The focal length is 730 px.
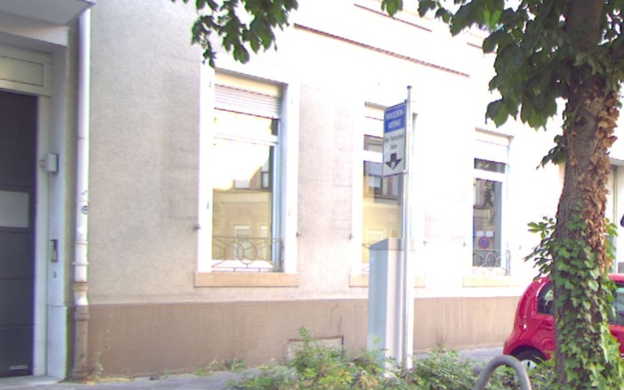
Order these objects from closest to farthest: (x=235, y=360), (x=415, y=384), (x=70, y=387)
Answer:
(x=415, y=384) < (x=70, y=387) < (x=235, y=360)

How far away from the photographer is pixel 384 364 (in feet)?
24.3

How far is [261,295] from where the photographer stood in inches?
385

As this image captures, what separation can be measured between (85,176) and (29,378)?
2.16 m

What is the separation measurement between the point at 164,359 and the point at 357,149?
13.1ft

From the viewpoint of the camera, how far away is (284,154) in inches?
403

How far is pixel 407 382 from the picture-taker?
620cm

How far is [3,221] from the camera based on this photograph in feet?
28.7

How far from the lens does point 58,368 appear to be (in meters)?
8.45

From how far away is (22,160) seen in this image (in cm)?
890

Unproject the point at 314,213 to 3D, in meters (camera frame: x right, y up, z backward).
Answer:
(0.07, -0.25, -10.33)

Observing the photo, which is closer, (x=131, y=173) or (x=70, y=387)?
(x=70, y=387)

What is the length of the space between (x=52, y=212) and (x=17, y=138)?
877mm

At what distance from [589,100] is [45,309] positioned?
21.8 feet

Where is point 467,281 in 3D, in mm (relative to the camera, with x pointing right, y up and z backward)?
(2606, -1369, -12008)

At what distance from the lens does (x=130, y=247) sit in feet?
29.0

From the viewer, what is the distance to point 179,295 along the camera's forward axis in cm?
912

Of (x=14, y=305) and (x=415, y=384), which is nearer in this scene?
(x=415, y=384)

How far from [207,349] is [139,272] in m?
1.20

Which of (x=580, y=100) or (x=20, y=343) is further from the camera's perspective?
(x=20, y=343)

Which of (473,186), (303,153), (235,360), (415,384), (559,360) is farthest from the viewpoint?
(473,186)

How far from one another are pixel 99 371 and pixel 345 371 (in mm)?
3488

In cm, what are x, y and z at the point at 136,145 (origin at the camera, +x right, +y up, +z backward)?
(-195, 51, -896)
